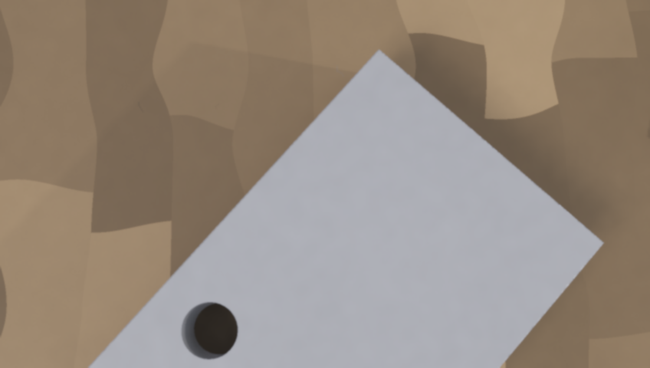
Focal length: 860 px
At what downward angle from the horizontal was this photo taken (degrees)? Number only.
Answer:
81
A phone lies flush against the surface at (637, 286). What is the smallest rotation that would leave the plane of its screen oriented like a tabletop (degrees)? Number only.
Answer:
0
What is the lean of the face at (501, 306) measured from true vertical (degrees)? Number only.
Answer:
90
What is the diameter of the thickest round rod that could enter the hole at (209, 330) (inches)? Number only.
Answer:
0.9
